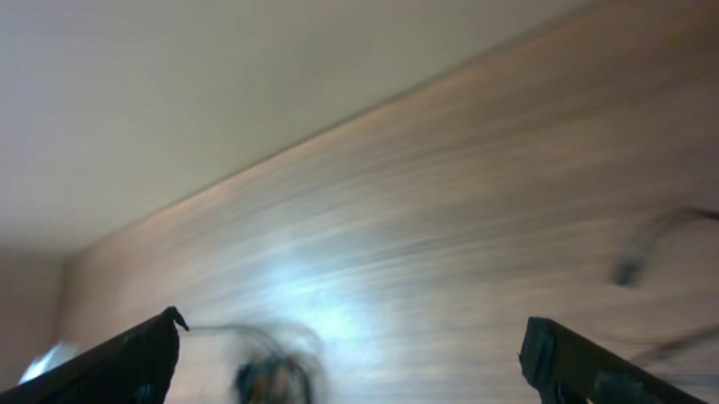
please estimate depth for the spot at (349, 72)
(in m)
0.492 m
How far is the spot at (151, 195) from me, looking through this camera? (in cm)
76.1 cm
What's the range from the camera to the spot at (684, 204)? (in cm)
34.5 cm
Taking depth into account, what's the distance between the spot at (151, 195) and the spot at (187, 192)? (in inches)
2.9 in
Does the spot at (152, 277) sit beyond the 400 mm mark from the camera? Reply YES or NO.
YES
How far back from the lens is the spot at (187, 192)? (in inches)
30.1 in
